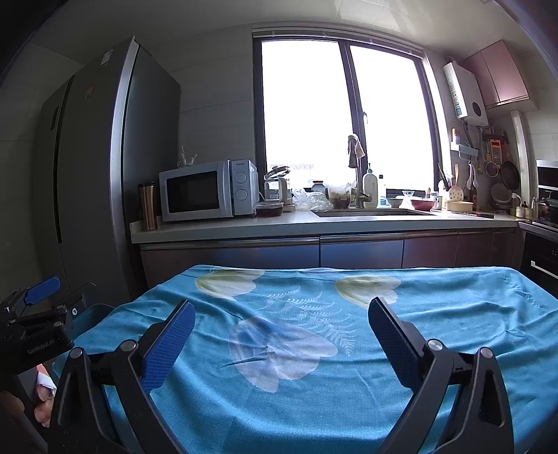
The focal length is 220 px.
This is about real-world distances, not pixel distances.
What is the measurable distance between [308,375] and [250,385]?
64mm

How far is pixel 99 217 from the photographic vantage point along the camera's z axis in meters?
0.624

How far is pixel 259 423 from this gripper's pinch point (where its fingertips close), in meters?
0.129

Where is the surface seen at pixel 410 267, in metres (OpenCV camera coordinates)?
(0.525, 0.101, 0.747)

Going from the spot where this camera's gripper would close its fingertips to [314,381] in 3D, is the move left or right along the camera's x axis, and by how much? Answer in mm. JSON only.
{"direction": "right", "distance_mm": 36}

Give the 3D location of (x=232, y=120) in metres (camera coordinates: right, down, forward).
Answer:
(-0.296, -0.754, 1.152)

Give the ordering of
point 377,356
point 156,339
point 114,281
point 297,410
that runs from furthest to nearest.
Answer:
point 114,281
point 377,356
point 297,410
point 156,339

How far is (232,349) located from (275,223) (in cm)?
53.2

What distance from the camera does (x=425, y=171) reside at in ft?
4.350

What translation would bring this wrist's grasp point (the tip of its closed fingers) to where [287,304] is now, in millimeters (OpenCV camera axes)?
(12, 73, 236)

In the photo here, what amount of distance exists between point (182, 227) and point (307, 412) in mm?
790

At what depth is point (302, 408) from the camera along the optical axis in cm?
16.0

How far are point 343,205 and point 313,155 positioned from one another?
1.385 feet

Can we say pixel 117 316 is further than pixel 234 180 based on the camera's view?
No

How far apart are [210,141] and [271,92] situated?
556 mm

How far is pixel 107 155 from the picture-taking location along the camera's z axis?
1.880 feet

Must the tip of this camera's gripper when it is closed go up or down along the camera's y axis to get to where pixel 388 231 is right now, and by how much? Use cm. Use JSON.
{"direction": "up", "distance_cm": 7.8}

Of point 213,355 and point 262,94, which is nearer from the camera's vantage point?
point 213,355

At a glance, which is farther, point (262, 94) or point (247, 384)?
point (262, 94)

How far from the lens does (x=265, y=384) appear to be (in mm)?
195

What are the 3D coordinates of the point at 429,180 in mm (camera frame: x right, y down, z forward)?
(1175, -488, 1337)

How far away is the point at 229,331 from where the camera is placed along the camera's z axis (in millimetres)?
295

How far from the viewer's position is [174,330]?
8.5 centimetres

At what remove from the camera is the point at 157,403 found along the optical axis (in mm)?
149

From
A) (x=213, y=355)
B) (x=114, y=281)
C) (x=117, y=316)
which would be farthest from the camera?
(x=114, y=281)

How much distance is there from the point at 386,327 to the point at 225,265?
71.6 centimetres

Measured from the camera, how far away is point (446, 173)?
1222 mm
